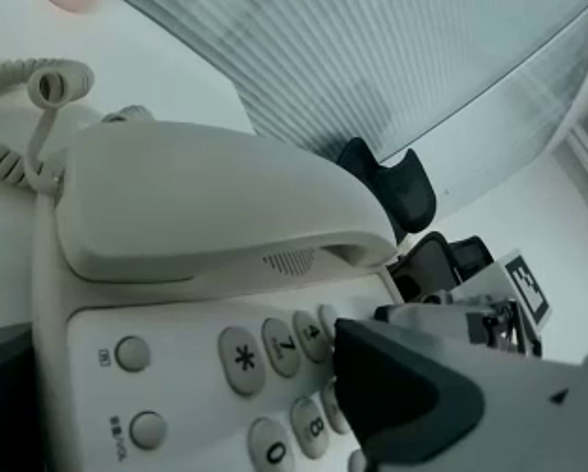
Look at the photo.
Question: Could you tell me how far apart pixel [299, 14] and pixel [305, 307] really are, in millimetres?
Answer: 513 millimetres

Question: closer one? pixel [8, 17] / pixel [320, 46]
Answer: pixel [8, 17]

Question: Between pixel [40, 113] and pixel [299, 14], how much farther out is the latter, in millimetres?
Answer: 319 millimetres

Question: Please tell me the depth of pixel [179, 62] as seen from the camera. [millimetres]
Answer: 286 millimetres

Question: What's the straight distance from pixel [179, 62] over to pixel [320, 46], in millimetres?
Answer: 344 millimetres

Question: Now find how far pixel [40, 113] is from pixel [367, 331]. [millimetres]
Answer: 197 millimetres

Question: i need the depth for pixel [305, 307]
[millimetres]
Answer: 131 millimetres

